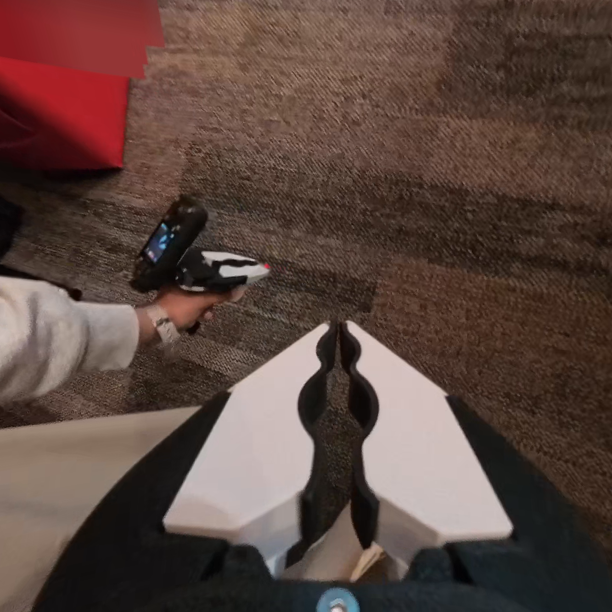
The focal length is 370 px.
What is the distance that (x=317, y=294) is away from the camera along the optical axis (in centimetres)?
72.4

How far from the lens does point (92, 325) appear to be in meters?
0.462

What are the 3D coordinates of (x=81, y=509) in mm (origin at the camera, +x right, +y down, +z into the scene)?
(-145, 135, 240)

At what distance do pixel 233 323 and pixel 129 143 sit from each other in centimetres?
51.0

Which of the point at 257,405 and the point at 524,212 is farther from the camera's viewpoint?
the point at 524,212

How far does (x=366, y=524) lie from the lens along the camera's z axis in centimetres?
7.0

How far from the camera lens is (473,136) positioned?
651mm

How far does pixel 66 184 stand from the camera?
1.028 meters

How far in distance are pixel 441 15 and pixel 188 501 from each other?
87.3 cm

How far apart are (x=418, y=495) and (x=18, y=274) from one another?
120.1 centimetres

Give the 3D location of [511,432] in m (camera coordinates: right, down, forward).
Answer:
(0.338, 0.208, 0.552)

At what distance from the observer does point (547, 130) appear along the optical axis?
60.6 centimetres

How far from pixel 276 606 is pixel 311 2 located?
3.234 feet

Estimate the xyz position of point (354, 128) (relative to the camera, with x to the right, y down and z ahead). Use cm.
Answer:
(9.7, -32.3, 74.0)

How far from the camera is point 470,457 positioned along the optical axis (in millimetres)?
71

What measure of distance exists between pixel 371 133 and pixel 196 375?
59.3cm

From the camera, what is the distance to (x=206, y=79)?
0.894 meters

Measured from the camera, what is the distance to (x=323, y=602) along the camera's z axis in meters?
0.046

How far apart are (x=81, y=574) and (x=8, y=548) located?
22.8cm
